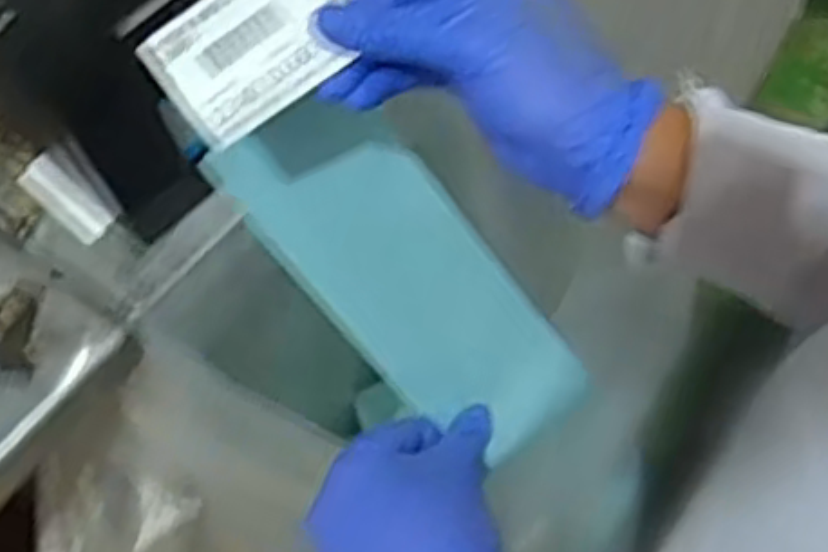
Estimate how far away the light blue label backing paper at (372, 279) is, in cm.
49.2
